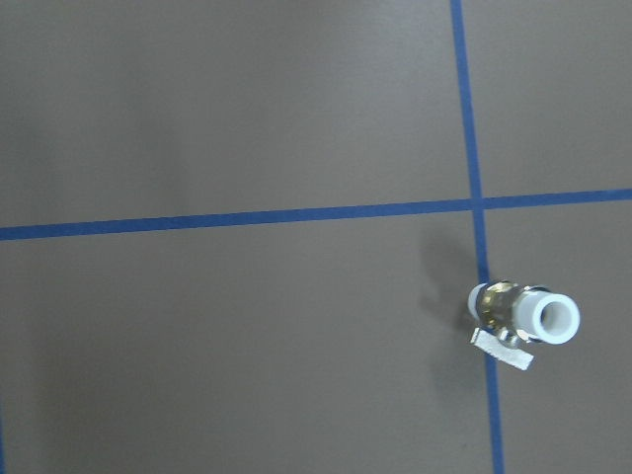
How far is it from the spot at pixel x=56, y=54 over to the spot at pixel x=337, y=42? Use millimetres. Roughly 224 mm in a straight line.
How far is the spot at pixel x=337, y=42 from me, looking through this camera? Use millimetres. About 383 mm.
Could you estimate how far the spot at pixel x=347, y=89 is from the camera? Use millimetres. Approximately 383 mm.
Q: distance between the spot at pixel x=13, y=119 and the spot at pixel x=310, y=230? Use millimetres. Close to 248 mm.
Is the separation between the spot at pixel x=139, y=387 and the camera under 200 mm? Write 1 for yes and 0 for no. 0
